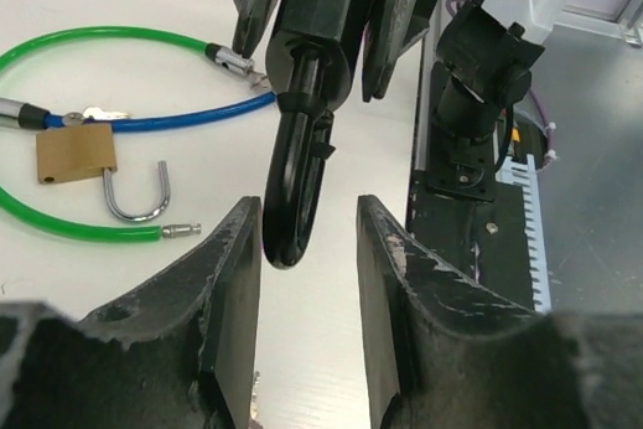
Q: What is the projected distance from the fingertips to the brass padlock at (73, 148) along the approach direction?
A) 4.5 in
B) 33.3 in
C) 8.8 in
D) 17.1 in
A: C
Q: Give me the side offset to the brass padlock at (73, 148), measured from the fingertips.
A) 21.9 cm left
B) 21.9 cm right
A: A
